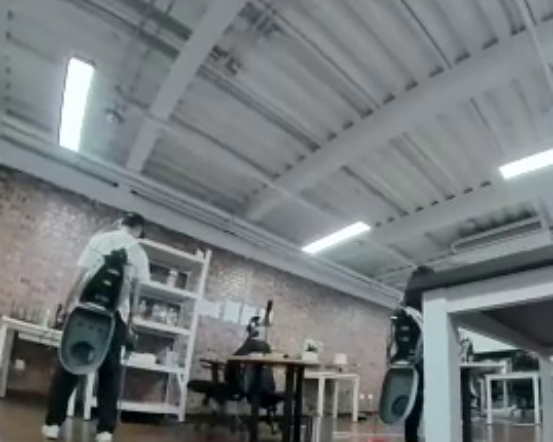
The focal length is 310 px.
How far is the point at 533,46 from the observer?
1745 mm

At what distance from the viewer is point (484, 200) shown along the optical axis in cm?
344.4

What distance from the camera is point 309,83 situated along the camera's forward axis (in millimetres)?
2952

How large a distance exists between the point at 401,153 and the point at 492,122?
1072mm

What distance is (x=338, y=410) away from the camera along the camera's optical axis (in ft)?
16.065

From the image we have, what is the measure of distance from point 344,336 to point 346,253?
1601 mm

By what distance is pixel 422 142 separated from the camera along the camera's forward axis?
3207mm

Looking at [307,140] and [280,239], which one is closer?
[307,140]

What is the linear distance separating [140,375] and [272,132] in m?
3.232

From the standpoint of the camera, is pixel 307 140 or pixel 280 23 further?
pixel 307 140

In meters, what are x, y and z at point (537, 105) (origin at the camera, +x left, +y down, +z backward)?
(-2.371, -1.293, -2.312)

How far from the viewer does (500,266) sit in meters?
0.407

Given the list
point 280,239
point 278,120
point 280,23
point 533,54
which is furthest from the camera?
point 280,239

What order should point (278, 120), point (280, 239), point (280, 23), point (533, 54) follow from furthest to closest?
point (280, 239)
point (278, 120)
point (280, 23)
point (533, 54)

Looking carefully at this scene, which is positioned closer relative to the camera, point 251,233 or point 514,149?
point 514,149

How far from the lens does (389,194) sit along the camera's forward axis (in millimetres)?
4161

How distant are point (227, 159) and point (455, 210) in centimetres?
302.3

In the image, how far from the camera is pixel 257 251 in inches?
203.33

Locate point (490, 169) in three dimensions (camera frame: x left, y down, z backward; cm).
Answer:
(-251.9, -75.9, -323.5)

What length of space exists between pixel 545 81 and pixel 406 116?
4.447ft

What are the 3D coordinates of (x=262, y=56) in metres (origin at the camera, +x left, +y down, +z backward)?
(0.187, -1.453, -2.811)

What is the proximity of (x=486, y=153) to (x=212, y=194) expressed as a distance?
372.9 centimetres

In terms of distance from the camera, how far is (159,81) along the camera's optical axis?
3227 millimetres
